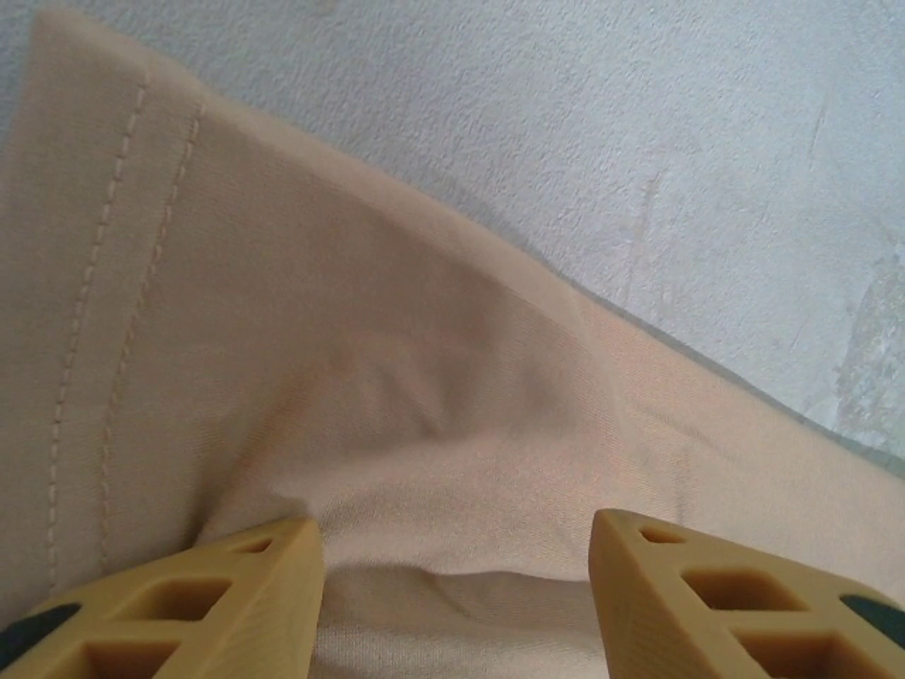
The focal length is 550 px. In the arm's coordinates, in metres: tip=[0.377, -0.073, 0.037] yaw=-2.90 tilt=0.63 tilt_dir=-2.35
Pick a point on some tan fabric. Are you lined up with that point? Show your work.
Tan fabric: pixel (256, 333)
Where the gripper would land, going straight down: (404, 499)
Offset right in the picture: about -0.026 m
Offset up in the picture: about 0.035 m
Picture right, in the arm's axes = (cos(yaw), sin(yaw)) = (cos(-2.90), sin(-2.90)) = (-0.971, -0.239)
Picture up, in the arm's axes = (-sin(yaw), cos(yaw)) = (0.239, -0.971)
Move = offset right * picture right + offset up * picture up = -0.026 * (-0.971, -0.239) + 0.035 * (0.239, -0.971) = (0.034, -0.028) m
Target = tip + move = (0.377, -0.073) + (0.034, -0.028) = (0.411, -0.101) m
Distance to move = sqrt(0.034^2 + (-0.028)^2) = 0.044 m
Lined up (within 0.02 m)? 0.044 >= 0.02, so no
